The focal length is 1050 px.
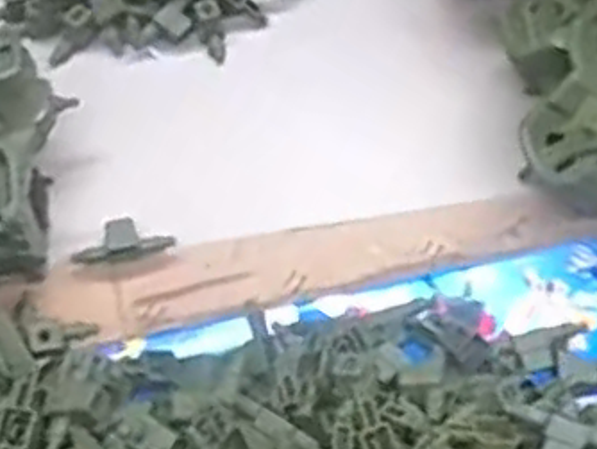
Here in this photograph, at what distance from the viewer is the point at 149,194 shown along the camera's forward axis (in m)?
0.825

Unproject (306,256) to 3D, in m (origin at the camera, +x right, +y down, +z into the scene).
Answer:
(0.005, 0.022, 0.707)

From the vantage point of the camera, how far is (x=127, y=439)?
557 millimetres

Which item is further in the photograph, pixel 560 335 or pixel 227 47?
pixel 227 47

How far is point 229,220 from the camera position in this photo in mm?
895

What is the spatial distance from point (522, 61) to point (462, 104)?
23.0 centimetres

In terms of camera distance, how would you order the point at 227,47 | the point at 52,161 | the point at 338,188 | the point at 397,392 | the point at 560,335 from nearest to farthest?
the point at 397,392 < the point at 560,335 < the point at 52,161 < the point at 227,47 < the point at 338,188

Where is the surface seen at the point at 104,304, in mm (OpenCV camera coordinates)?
(-129, 53, 689)

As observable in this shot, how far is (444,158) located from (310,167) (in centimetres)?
13.7

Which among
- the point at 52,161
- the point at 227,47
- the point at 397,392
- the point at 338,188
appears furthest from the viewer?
the point at 338,188

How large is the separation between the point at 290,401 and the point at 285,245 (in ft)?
0.499

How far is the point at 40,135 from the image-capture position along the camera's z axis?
73.0cm

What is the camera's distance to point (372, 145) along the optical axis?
95.9 centimetres

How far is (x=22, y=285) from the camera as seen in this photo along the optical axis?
0.684 metres

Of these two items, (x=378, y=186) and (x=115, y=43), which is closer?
(x=115, y=43)

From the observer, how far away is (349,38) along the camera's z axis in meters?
0.916

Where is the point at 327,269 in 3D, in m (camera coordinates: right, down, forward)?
(0.019, 0.030, 0.703)

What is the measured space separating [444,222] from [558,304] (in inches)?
3.66

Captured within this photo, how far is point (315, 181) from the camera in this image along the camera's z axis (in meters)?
0.937

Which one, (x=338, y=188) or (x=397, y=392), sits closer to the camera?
(x=397, y=392)

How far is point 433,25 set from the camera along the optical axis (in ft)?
3.124

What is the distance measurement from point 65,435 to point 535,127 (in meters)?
0.366

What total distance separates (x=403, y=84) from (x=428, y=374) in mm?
410
